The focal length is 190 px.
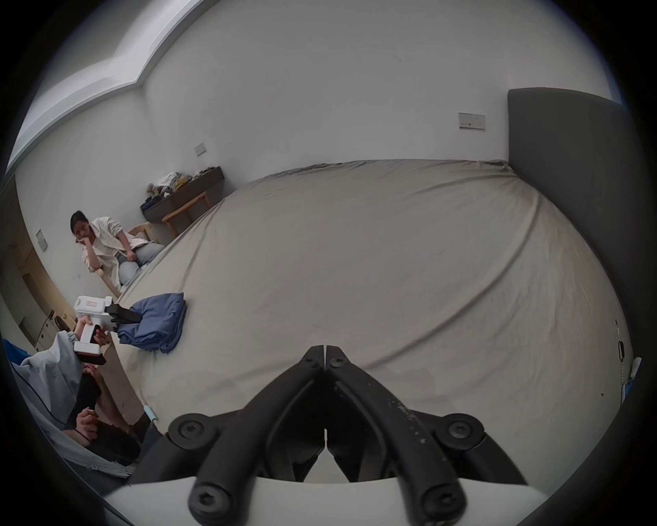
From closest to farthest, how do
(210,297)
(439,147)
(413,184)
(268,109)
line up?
1. (210,297)
2. (413,184)
3. (439,147)
4. (268,109)

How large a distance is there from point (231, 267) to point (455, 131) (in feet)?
4.376

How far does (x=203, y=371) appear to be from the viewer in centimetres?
29.6

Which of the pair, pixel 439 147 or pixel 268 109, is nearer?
pixel 439 147

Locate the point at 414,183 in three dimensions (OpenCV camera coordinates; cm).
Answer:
(35.6, -33.4, 71.7)

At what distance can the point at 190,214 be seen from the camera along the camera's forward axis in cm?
146.2

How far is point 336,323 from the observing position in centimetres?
33.0

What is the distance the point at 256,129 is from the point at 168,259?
1101 millimetres

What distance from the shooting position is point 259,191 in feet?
3.787

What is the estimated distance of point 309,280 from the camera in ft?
1.400

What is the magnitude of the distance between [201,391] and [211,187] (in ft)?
5.721

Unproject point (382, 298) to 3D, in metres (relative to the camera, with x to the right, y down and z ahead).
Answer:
(0.099, 0.064, 0.346)

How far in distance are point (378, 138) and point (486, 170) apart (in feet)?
2.181

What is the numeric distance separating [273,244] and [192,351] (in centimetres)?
37.9

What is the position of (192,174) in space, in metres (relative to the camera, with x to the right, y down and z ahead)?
(-1.491, -0.976, 1.647)

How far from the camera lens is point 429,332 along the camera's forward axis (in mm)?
272

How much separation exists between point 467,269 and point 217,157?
1973mm

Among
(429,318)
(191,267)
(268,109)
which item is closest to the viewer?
(429,318)

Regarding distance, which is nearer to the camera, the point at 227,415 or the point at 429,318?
the point at 227,415

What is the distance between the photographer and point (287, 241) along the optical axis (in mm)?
576

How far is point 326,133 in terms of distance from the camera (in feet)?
3.561

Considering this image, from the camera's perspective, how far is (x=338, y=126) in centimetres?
103.1

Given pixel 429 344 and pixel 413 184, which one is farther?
pixel 413 184
